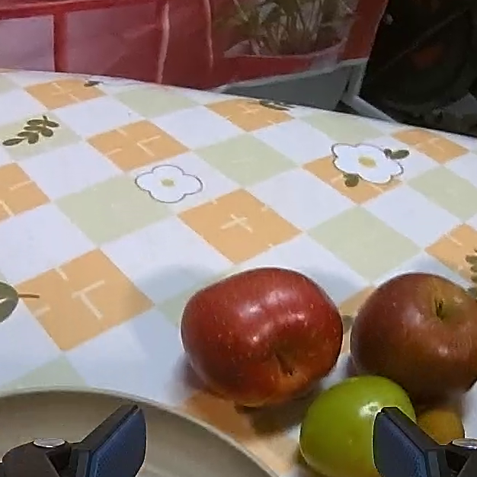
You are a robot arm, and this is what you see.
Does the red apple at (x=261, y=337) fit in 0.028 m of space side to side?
No

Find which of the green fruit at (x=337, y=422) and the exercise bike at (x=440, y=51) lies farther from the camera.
The exercise bike

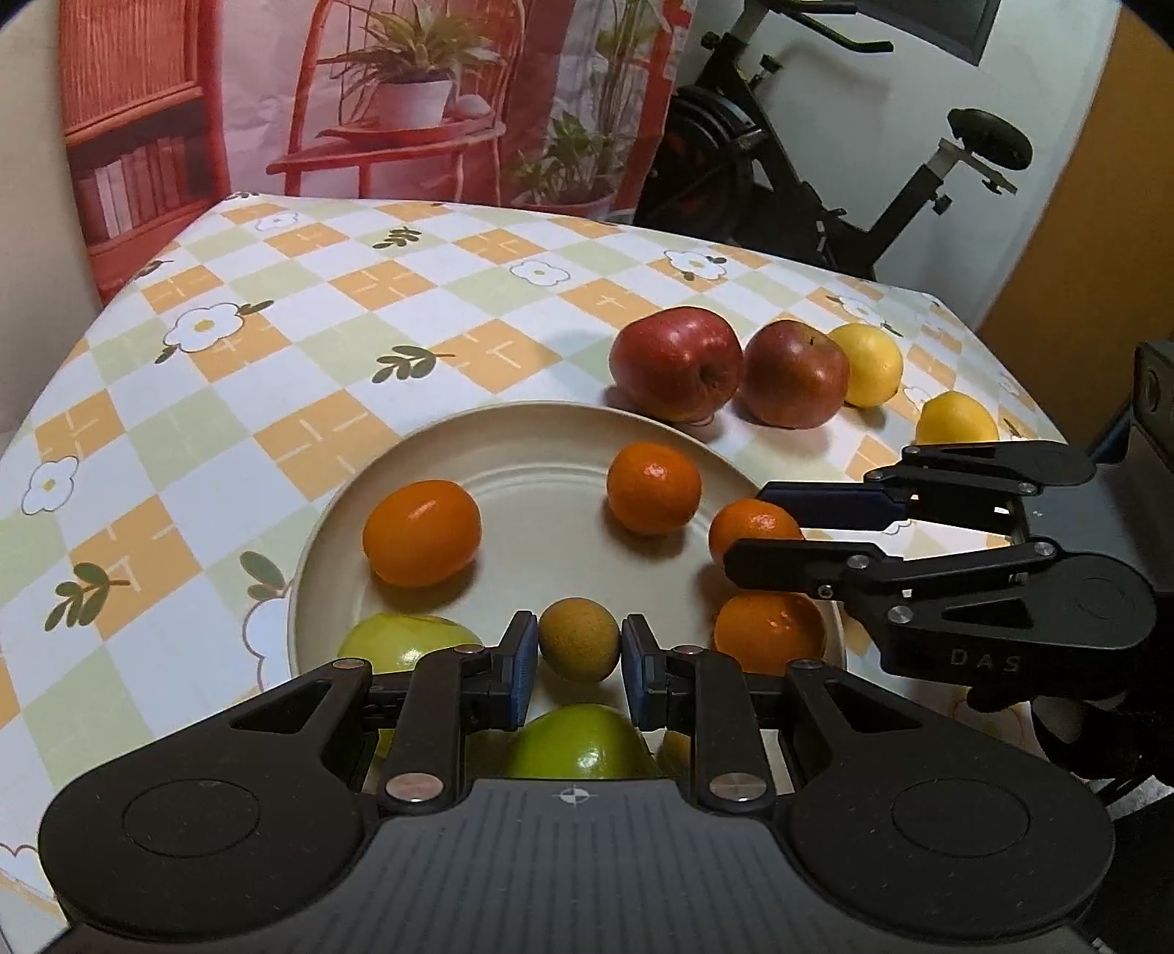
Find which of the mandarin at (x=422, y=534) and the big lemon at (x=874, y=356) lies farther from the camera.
The big lemon

